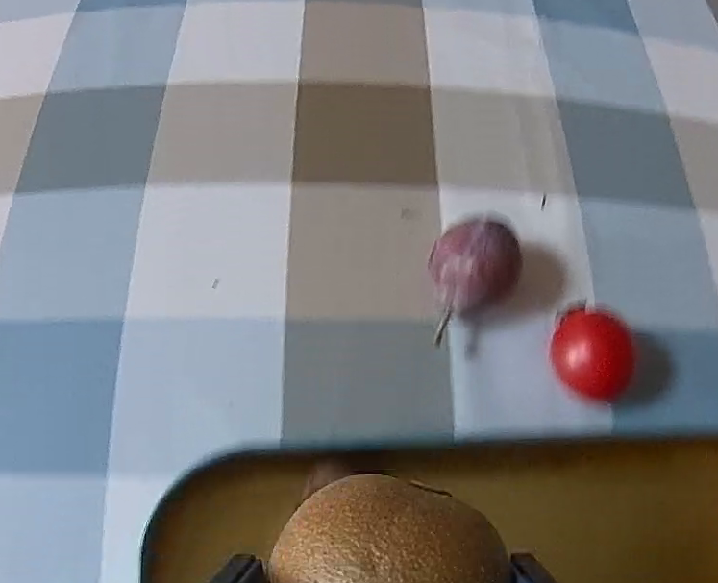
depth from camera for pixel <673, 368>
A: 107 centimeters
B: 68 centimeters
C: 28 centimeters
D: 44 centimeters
C

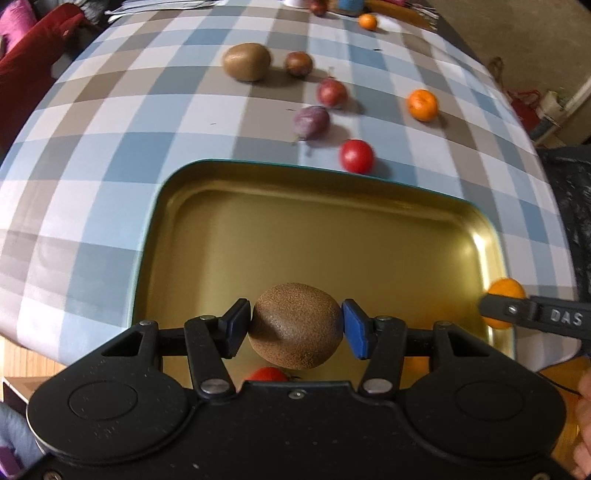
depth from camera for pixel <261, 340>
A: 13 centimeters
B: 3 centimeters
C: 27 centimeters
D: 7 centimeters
A

